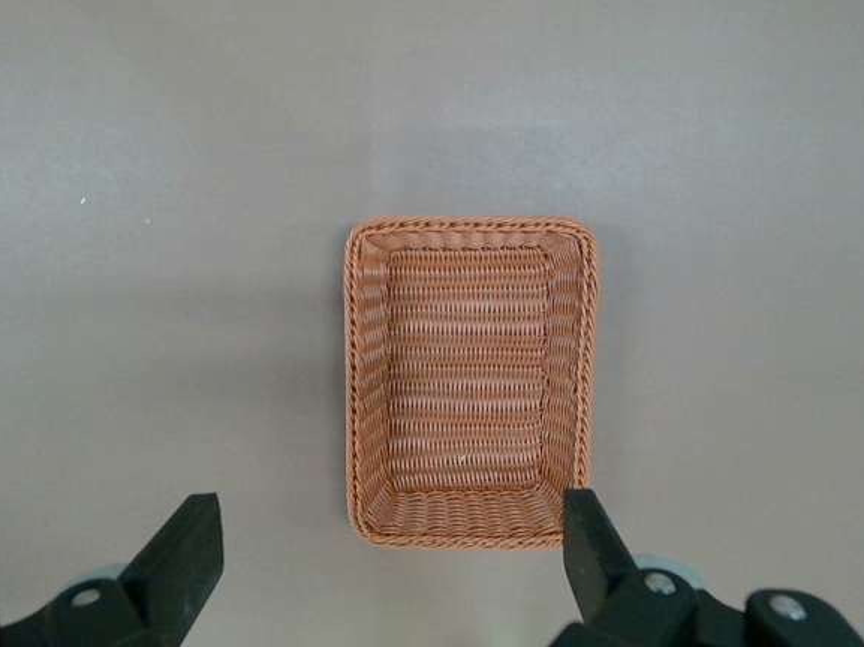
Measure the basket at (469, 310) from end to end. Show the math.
Real span ~ 33.2 cm
Edge pixels: (470, 217), (470, 545)
Apparent span = 545 - 217 = 328 px
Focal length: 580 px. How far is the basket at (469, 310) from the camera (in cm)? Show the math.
Distance from the camera = focal length * real span / apparent span = 580 * 33.2 / 328 = 58.7 cm
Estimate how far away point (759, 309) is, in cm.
60.9
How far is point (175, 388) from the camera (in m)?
0.64
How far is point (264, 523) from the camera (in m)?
0.65
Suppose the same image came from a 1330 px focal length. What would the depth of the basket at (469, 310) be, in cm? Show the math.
Distance from the camera = focal length * real span / apparent span = 1330 * 33.2 / 328 = 134.6 cm
